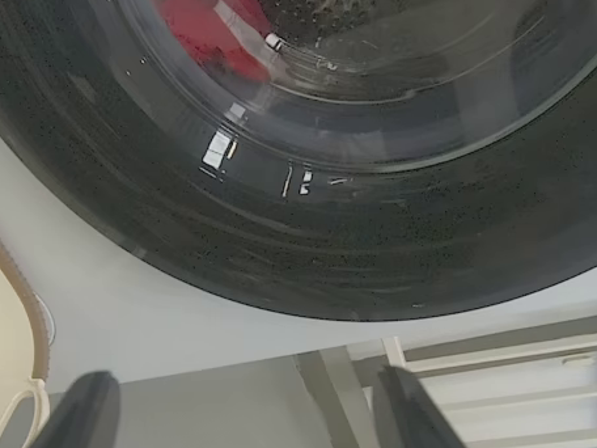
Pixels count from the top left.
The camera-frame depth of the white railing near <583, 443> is 181.3cm.
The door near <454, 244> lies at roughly 41.8cm from the camera.
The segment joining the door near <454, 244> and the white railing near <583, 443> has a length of 168.9cm.
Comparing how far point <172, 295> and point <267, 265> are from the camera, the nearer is point <267, 265>.
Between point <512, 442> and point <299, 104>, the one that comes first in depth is point <299, 104>.
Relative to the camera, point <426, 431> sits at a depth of 8.1cm.
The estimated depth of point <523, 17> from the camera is 40.5cm.
